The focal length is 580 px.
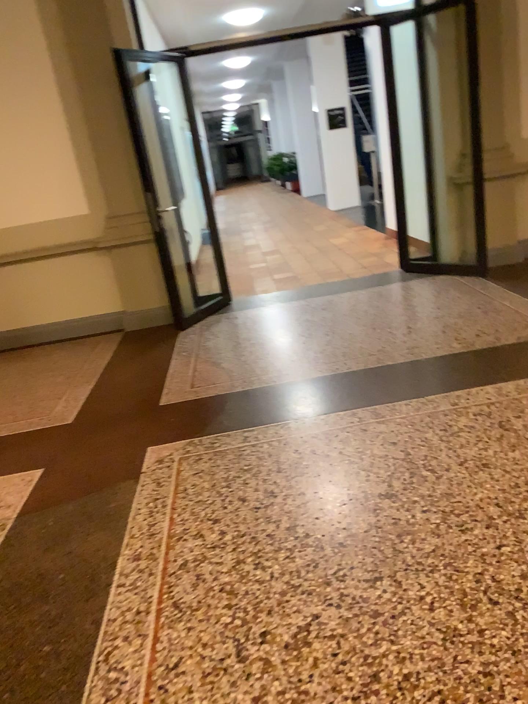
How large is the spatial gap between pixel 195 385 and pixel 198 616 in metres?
2.01

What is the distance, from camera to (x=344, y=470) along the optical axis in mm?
2516

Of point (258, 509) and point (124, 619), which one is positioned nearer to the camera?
point (124, 619)

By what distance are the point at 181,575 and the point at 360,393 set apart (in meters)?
1.52

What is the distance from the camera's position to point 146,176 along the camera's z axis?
4844 mm

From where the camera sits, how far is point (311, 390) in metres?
3.36

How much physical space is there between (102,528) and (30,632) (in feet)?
1.79

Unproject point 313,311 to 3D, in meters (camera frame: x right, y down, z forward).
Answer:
(0.43, -0.28, 4.89)

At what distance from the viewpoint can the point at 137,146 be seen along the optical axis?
4.78 meters

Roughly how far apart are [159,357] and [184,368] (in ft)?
1.58

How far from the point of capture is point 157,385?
3908mm

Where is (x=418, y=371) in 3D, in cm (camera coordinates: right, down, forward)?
(89, 16, 335)

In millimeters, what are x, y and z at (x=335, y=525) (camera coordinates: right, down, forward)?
(272, 676, 2174)

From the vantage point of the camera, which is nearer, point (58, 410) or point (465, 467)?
point (465, 467)

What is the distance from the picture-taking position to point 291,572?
198 centimetres

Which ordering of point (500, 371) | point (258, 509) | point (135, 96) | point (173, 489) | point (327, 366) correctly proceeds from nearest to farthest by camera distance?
1. point (258, 509)
2. point (173, 489)
3. point (500, 371)
4. point (327, 366)
5. point (135, 96)

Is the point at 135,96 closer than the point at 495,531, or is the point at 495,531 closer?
the point at 495,531

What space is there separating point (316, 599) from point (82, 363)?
133 inches

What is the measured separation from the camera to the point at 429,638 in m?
1.63

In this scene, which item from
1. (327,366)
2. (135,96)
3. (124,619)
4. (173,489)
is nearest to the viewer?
(124,619)

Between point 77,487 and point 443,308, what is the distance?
292 cm

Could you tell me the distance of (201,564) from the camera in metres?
2.10

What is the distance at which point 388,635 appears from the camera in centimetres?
166
